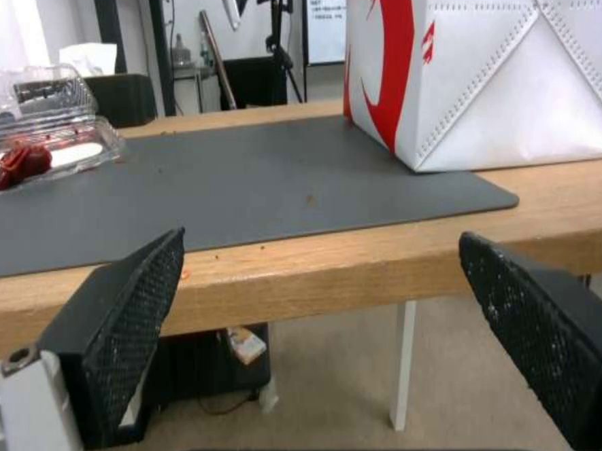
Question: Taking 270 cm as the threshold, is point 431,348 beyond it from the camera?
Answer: Nope

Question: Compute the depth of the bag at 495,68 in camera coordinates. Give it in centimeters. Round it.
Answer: It's roughly 26 cm from the lens.

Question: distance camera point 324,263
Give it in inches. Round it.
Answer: Estimated at 7 in.

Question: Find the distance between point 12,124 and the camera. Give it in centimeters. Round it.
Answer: I'd say 42 cm.

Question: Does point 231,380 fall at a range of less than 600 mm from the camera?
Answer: Nope

